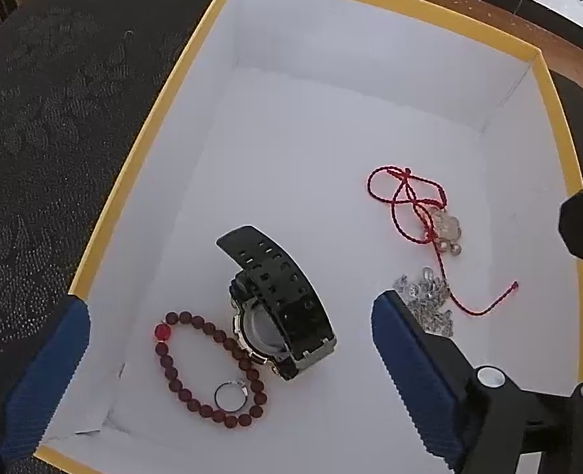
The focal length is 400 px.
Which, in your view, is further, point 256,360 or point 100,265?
point 256,360

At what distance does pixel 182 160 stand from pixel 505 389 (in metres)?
0.209

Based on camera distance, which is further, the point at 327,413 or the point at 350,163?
the point at 350,163

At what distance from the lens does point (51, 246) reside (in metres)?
0.232

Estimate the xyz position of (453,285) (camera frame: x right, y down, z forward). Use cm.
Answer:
(11.7, 3.7, 26.9)

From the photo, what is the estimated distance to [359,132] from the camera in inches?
12.08

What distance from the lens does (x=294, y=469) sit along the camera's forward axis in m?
0.205

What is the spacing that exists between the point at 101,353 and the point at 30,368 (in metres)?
0.105

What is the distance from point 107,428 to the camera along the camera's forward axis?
0.619 feet

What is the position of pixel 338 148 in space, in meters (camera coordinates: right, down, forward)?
(0.036, -0.066, 0.297)

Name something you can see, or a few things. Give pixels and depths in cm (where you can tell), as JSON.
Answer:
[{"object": "small silver ring", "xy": [230, 396]}, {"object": "black watch", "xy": [281, 295], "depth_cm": 18.3}, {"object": "red cord necklace", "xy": [411, 204]}, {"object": "yellow-rimmed white box", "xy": [570, 184], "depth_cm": 20.2}, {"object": "red bead bracelet", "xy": [199, 373]}]

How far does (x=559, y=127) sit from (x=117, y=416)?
32.4cm

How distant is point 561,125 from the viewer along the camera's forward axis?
0.214m

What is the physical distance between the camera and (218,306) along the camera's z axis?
9.25 inches

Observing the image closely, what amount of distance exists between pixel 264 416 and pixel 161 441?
0.196 feet

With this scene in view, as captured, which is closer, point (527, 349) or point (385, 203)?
point (527, 349)

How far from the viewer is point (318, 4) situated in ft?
0.823

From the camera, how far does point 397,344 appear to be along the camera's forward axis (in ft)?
0.336
